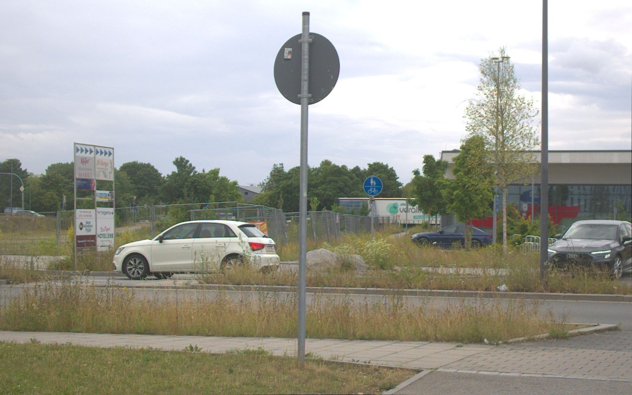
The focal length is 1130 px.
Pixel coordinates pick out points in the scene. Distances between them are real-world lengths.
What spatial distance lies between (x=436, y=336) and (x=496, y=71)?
2421cm

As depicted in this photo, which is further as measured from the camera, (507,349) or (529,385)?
(507,349)

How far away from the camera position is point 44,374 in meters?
9.00

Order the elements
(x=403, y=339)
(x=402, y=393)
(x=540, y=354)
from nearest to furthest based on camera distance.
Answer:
(x=402, y=393), (x=540, y=354), (x=403, y=339)

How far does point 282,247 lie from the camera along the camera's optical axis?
2548 cm

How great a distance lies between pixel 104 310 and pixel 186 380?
5767 millimetres

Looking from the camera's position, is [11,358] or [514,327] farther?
[514,327]

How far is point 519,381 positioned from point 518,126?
26.8m

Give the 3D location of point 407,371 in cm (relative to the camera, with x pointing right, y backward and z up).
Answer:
(78, -943, -148)

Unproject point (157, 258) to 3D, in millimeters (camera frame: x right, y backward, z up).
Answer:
(-3650, -26259, -1495)

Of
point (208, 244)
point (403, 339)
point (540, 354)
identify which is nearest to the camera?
point (540, 354)

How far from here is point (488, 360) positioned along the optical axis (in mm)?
10732

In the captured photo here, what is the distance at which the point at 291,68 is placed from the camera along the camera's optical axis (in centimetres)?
931

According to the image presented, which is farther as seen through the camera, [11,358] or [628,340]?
[628,340]

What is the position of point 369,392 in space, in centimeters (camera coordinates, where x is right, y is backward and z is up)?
(42, -856, -150)

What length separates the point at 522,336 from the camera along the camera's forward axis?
42.0 feet

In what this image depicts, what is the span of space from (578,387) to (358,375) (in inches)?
70.9

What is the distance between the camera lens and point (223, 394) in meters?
8.28

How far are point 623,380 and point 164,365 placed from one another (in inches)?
153

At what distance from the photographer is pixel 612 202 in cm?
7729

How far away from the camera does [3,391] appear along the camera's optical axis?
27.1 feet

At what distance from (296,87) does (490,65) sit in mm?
27121

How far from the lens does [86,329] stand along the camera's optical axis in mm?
13777
